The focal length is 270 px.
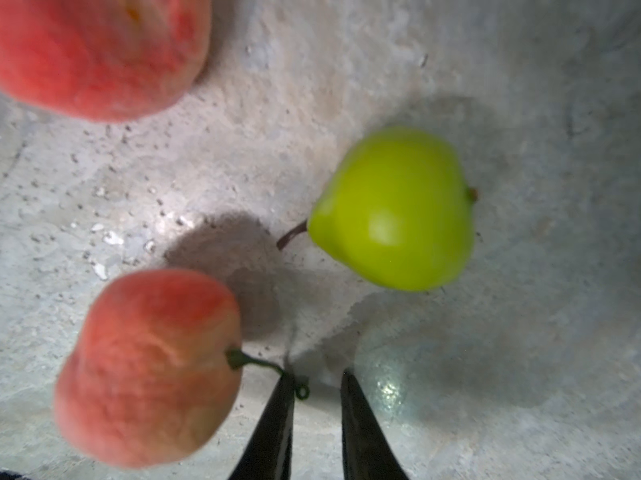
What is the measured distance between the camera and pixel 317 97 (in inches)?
2.61

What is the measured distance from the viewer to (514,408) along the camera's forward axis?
95 mm

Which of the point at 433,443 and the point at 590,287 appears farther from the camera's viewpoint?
the point at 433,443

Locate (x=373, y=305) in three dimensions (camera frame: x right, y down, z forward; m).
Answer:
(0.017, 0.019, 0.085)

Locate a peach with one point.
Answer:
(146, 365)

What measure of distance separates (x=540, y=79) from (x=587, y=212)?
35 millimetres

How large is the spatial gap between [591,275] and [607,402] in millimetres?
48

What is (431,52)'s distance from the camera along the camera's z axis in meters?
0.062

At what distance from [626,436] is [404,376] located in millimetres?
81

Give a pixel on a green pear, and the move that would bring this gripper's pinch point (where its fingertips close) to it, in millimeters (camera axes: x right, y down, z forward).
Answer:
[394,208], offset (16, -54, -48)

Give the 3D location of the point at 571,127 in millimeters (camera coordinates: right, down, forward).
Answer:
(60, -26, 66)

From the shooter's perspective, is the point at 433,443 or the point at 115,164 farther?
the point at 433,443

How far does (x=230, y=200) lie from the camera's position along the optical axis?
0.076 m

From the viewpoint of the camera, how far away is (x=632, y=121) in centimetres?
6.5

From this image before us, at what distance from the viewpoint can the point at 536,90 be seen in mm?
63

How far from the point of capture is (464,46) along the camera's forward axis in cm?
6.1

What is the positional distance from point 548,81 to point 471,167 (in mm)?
23

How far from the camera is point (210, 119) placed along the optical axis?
0.069m
